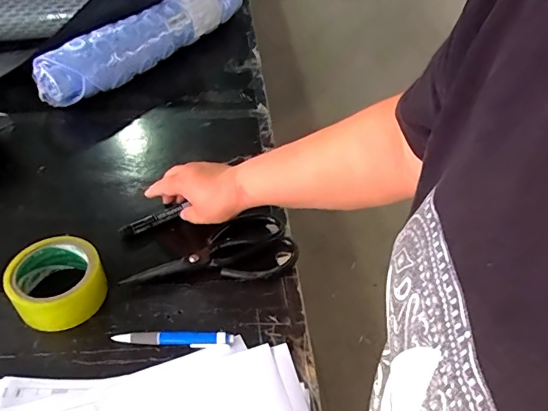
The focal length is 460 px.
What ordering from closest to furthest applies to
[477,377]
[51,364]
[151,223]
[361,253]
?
[477,377] < [51,364] < [151,223] < [361,253]

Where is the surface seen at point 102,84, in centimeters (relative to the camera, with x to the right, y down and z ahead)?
(-30.5, -21.2, 80.8)

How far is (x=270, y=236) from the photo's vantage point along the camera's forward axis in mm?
587

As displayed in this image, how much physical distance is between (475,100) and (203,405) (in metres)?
0.351

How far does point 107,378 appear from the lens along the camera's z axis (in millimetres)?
438

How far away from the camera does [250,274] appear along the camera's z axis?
54.3 centimetres

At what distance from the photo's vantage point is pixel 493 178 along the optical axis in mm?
231

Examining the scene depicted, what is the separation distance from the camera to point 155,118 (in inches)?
30.43

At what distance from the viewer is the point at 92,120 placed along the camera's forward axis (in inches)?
30.20

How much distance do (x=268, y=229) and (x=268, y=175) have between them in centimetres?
11.7

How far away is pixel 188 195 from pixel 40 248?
17.8cm

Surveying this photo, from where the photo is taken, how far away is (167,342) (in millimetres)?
470

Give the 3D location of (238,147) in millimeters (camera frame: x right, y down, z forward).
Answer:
(-59, -92, 746)

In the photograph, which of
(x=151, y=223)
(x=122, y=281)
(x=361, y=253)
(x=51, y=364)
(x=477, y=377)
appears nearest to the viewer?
(x=477, y=377)

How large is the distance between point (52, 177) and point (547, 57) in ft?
2.094

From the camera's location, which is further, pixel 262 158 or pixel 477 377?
pixel 262 158

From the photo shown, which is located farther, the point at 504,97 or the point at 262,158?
the point at 262,158

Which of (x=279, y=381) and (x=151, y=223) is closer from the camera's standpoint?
(x=279, y=381)

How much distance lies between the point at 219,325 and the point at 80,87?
51.5 cm

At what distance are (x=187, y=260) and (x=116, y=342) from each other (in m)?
0.124

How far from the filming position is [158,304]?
0.510m

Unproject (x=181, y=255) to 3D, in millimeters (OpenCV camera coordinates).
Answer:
(-118, 64, 573)

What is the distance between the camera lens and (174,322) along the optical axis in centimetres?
49.5
